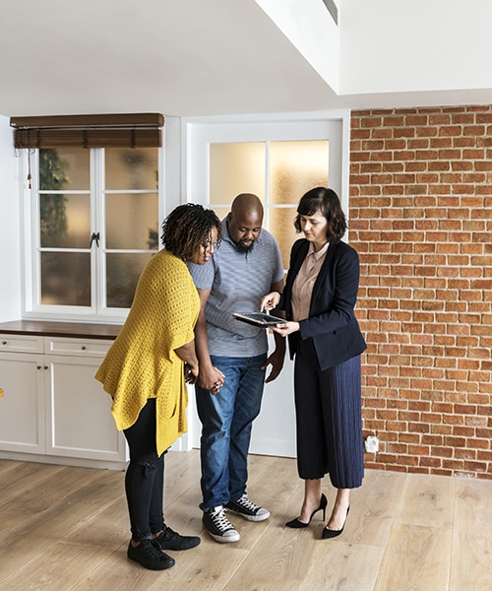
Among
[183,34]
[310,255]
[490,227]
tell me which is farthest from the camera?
[490,227]

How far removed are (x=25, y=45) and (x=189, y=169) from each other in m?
1.87

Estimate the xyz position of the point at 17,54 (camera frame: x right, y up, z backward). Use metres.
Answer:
(-1.01, 1.06, -3.26)

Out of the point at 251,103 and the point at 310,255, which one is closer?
the point at 310,255

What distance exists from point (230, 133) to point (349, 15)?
45.2 inches

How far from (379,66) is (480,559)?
2522 mm

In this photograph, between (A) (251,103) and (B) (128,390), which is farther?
(A) (251,103)

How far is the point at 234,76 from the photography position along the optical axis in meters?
3.66

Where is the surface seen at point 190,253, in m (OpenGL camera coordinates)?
(-0.23, 0.17, -3.06)

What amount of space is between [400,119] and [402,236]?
698 mm

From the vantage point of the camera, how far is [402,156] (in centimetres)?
442

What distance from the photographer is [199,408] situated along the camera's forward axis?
3.54 m

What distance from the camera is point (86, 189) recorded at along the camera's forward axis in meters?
5.10

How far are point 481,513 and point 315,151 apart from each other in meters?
2.36

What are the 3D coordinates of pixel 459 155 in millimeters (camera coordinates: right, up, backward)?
(1251, 823, -4336)

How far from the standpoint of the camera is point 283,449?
4805mm

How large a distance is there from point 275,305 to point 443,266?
1391mm

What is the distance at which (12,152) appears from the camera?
511cm

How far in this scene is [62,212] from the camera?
517 centimetres

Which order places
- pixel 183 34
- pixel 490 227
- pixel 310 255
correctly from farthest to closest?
pixel 490 227 → pixel 310 255 → pixel 183 34

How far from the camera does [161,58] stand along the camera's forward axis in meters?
3.30

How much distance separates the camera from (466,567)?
318cm

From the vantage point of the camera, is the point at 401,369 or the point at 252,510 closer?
the point at 252,510
